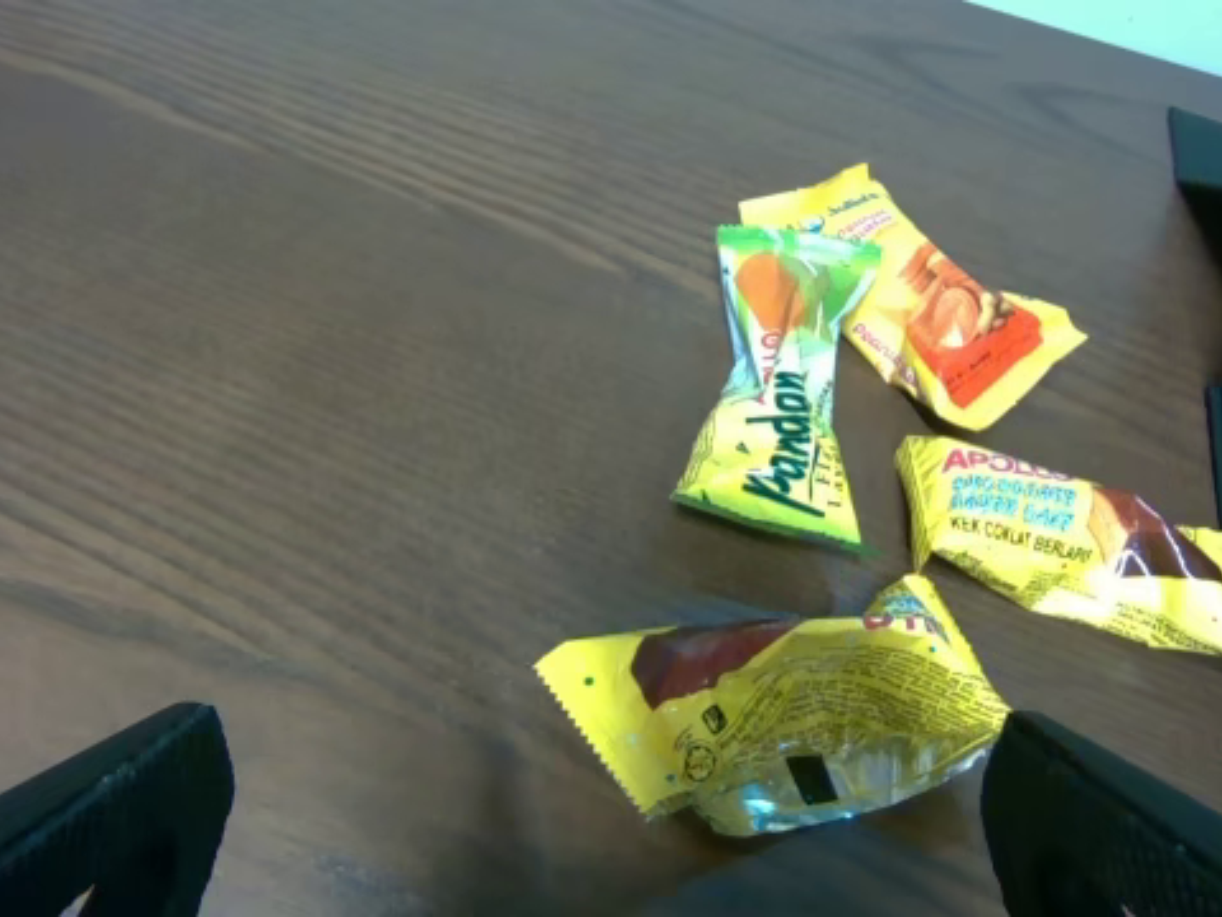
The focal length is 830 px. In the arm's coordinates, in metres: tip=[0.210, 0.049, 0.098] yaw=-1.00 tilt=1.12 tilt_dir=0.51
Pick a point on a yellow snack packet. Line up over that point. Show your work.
Yellow snack packet: pixel (780, 724)
Where the gripper would land: (527, 915)
Offset right in the image ~ 0.051 m
Offset up in the image ~ 0.034 m
Image right, in the arm's axes = (cos(yaw), sin(yaw)) = (cos(-1.00), sin(-1.00)) = (0.540, -0.841)
Image up, in the arm's axes = (-sin(yaw), cos(yaw)) = (0.841, 0.540)
Move = offset right * image right + offset up * image up = 0.051 * (0.540, -0.841) + 0.034 * (0.841, 0.540) = (0.056, -0.025) m
New position = tip + move = (0.210, 0.049) + (0.056, -0.025) = (0.266, 0.024) m
Distance to move = sqrt(0.056**2 + (-0.025)**2) = 0.061 m
Already lined up (within 0.02 m)? 0.061 >= 0.02, so no
